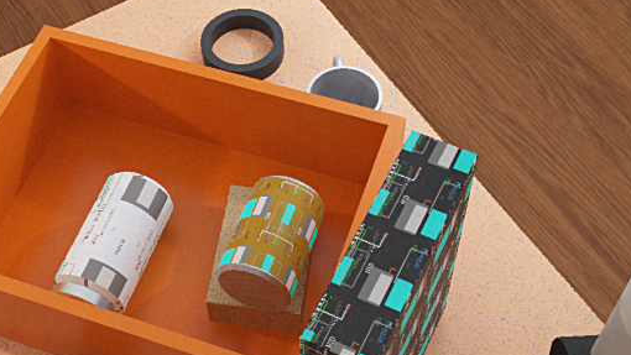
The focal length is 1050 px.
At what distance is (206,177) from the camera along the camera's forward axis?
1.13 metres

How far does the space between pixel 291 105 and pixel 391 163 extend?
120mm

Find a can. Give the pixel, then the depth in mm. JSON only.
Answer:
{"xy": [271, 243], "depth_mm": 952}

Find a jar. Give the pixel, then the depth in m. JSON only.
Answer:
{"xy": [115, 243], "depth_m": 1.003}

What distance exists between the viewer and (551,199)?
6.216 ft

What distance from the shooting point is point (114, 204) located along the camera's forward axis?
102.5 cm

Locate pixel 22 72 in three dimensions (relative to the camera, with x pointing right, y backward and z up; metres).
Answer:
(-0.304, -1.065, 0.109)

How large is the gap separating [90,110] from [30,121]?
0.320 feet

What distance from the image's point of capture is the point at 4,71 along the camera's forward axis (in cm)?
122.1

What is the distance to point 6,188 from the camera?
42.91 inches

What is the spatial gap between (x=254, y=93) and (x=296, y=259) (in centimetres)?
19.0

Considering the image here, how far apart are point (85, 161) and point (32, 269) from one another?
14.1 centimetres

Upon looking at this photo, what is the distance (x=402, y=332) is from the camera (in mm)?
805

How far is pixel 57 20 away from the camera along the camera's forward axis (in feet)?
7.03

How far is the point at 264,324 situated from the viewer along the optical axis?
3.365ft

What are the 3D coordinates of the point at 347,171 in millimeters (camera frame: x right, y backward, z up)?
(33, -1115, 7)
